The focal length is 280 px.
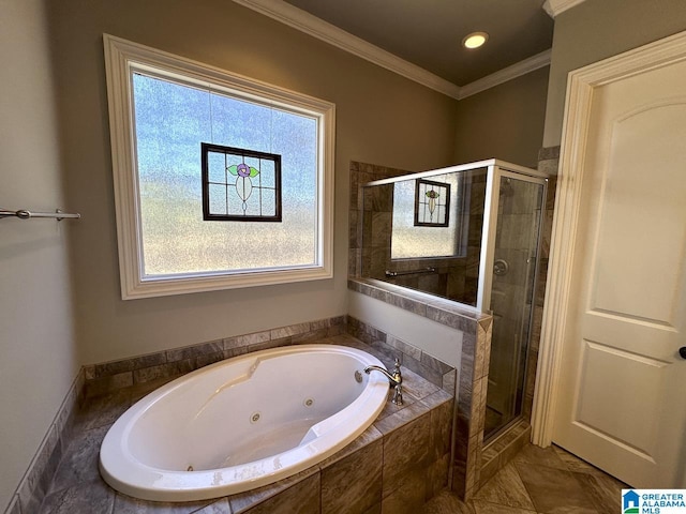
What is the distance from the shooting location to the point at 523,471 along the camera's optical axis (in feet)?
5.41

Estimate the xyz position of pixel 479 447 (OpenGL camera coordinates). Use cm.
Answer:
(74, -103, -149)

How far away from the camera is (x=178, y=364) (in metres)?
1.69

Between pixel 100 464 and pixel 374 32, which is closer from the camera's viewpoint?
pixel 100 464

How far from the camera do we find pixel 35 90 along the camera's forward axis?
1.07m

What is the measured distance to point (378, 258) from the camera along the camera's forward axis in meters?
2.40

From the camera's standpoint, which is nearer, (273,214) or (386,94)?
(273,214)

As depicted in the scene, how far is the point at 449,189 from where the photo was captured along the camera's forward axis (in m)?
2.05

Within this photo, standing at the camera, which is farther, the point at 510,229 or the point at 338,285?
the point at 338,285

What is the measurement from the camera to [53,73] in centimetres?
124

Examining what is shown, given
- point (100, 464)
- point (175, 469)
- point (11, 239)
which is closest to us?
point (11, 239)

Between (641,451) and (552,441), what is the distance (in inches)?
17.2

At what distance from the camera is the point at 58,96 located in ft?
4.18

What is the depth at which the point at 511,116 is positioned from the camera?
2.37m

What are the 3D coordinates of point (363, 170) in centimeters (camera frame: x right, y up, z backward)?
(17, 71, -227)

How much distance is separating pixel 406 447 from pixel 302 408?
84cm

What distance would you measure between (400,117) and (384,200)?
0.77 m

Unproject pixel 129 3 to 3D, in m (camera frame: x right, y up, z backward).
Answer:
(-1.07, 1.27, -1.39)

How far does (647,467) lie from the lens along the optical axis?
149cm

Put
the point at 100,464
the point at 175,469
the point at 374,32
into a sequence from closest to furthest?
the point at 100,464
the point at 175,469
the point at 374,32

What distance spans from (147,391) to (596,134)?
2899 mm

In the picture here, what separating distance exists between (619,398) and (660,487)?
43 cm

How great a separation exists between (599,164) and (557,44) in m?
0.78
